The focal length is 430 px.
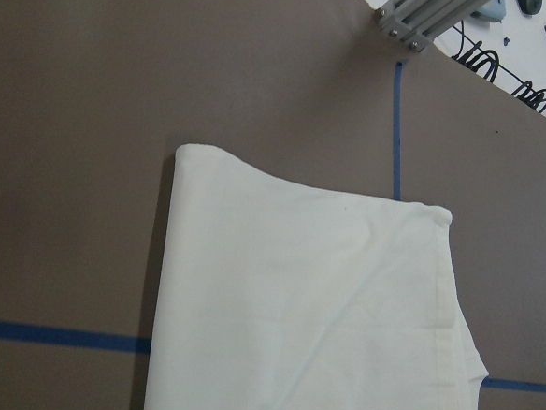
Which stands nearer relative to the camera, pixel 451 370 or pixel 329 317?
pixel 329 317

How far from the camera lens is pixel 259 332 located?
1.067ft

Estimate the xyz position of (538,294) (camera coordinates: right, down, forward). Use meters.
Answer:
(0.332, 0.111, 0.534)

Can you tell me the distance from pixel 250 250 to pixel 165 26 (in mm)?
194

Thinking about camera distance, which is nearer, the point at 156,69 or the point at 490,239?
the point at 156,69

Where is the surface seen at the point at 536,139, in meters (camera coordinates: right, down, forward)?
(0.387, -0.096, 0.635)

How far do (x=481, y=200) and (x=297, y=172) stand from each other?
0.27 metres

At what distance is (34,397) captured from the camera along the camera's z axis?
0.24 m

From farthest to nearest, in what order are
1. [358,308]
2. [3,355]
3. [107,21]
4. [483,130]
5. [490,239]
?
1. [483,130]
2. [490,239]
3. [358,308]
4. [107,21]
5. [3,355]

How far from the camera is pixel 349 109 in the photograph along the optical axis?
0.44 m

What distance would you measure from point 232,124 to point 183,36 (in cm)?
8.3

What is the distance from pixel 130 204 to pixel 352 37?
31.0cm

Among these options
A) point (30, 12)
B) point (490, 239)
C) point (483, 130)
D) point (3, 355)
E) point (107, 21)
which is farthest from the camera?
point (483, 130)

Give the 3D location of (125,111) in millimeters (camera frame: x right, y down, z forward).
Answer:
(-107, -68, 320)

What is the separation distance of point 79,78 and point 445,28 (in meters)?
0.39

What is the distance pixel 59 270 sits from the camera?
0.883ft

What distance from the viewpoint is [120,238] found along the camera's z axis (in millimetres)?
293

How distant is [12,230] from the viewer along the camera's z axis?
262 millimetres

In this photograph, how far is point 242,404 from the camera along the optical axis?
0.30 metres

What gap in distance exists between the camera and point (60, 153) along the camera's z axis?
28.8 centimetres

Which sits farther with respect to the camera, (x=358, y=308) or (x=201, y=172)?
(x=358, y=308)

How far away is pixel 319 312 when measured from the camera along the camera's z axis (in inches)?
14.10

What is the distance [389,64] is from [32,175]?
0.39m
